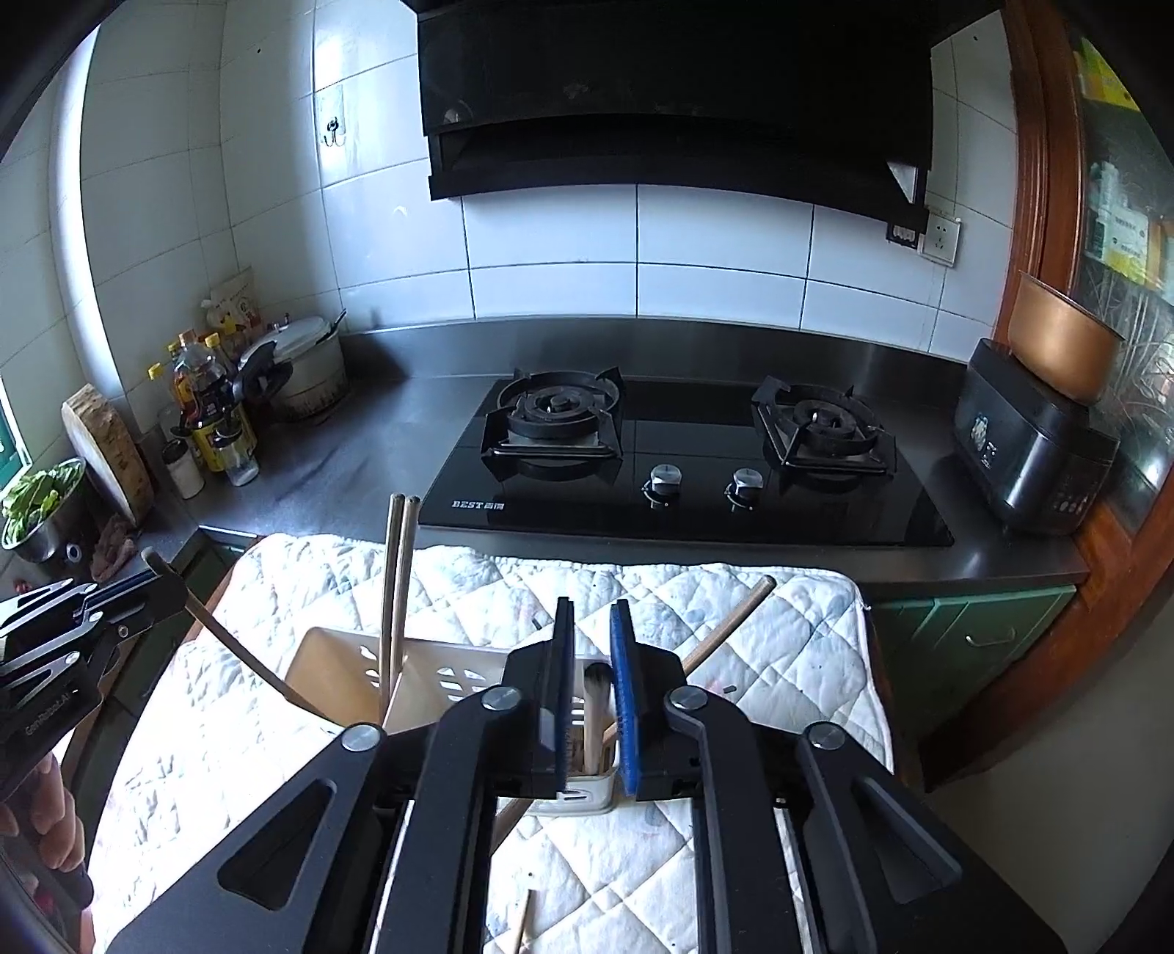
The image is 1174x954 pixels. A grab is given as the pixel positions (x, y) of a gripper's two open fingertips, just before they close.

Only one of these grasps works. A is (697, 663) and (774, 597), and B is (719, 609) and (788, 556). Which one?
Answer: A

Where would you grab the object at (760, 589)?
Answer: [[722, 608], [758, 652]]

